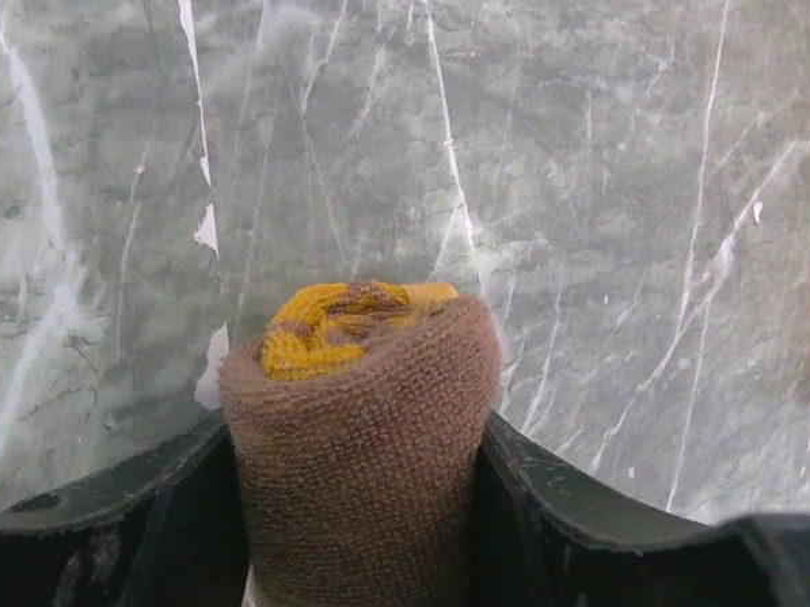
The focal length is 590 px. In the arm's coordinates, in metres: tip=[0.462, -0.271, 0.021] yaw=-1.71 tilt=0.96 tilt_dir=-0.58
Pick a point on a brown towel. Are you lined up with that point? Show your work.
Brown towel: pixel (356, 437)
Going straight down, the gripper lands at: (329, 389)
Error right in the image ≈ -0.023 m, after correcting for the viewing angle (in raw pixels, the point is right of the landing spot)
Error up in the image ≈ 0.002 m
Image right, in the arm's axes = (cos(yaw), sin(yaw)) = (cos(-1.71), sin(-1.71)) = (-0.139, -0.990)
Image up, in the arm's axes = (-sin(yaw), cos(yaw)) = (0.990, -0.139)
Move = error right * image right + error up * image up = -0.023 * (-0.139, -0.990) + 0.002 * (0.990, -0.139) = (0.005, 0.022) m
Target = tip + move = (0.462, -0.271) + (0.005, 0.022) = (0.467, -0.249) m
Distance to move = sqrt(0.005^2 + 0.022^2) = 0.023 m
Lined up (within 0.02 m)? 0.023 >= 0.02, so no
